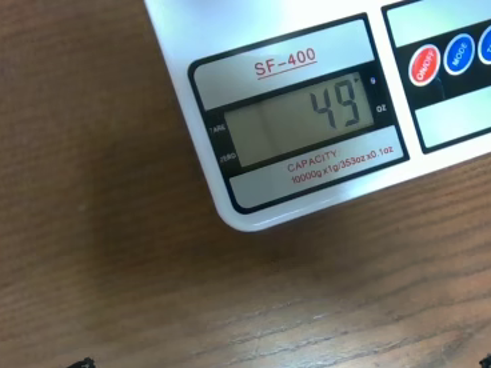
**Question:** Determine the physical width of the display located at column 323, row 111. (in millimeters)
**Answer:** 19 mm

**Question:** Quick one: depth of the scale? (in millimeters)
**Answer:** 154 mm

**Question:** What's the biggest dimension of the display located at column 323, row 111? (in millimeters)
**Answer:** 51 mm

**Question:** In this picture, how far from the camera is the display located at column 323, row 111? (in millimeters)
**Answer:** 154 mm

